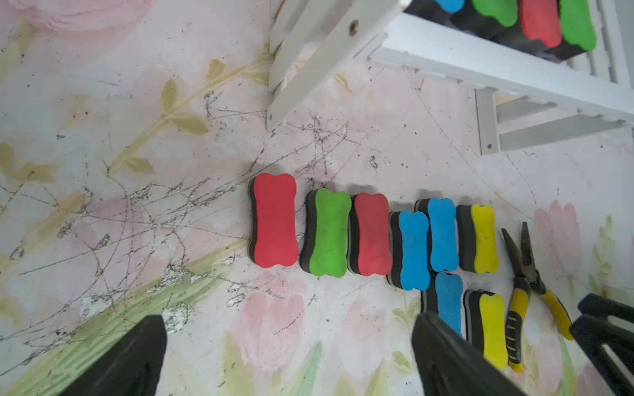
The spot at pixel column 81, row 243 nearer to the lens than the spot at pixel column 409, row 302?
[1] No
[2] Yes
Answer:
[2] Yes
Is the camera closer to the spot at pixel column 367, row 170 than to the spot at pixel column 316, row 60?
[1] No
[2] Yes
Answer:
[1] No
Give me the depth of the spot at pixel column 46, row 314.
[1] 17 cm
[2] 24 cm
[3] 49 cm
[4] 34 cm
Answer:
[1] 17 cm
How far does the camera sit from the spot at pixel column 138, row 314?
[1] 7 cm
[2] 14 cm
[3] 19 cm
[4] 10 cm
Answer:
[3] 19 cm
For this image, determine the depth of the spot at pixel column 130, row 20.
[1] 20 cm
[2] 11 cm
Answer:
[1] 20 cm
